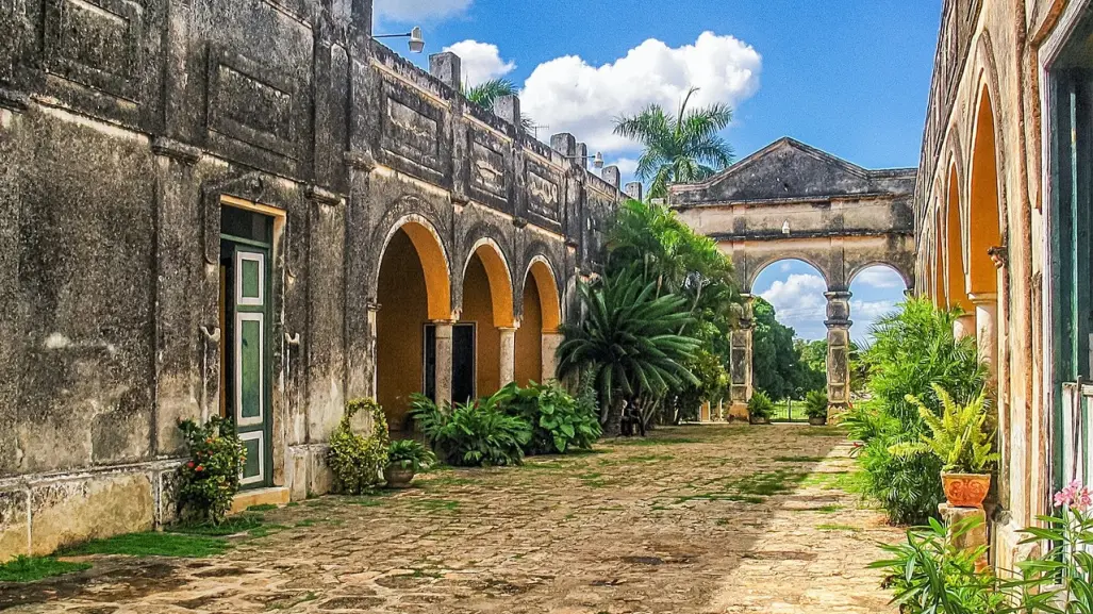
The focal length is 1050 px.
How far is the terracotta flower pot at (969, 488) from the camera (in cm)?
636.7
